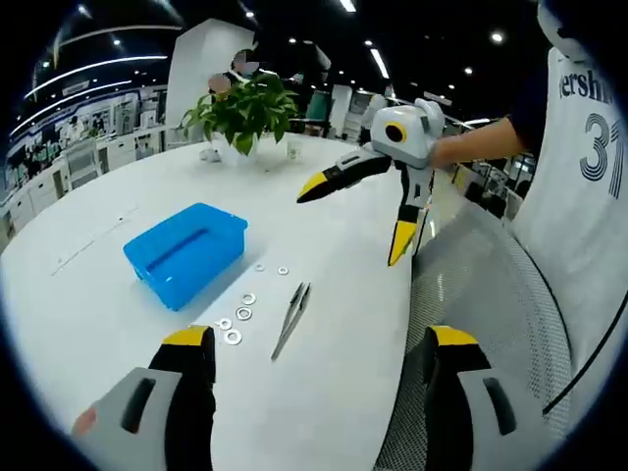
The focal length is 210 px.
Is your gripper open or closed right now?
My gripper is open, with its two fingers spread wide apart.
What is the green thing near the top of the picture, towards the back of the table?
A leafy potted plant
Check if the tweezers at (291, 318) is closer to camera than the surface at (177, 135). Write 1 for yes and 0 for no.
1
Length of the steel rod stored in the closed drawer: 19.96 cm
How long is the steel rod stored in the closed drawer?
The steel rod is 19.96 cm long.
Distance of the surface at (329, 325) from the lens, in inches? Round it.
9 inches.
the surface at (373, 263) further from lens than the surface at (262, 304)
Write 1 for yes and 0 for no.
1
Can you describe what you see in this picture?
A white table in a large indoor workspace holds a blue plastic bin, some metal washers, a pair of tweezers and a potted plant, while a person in a white jersey holds another yellow-tipped gripper on the right.
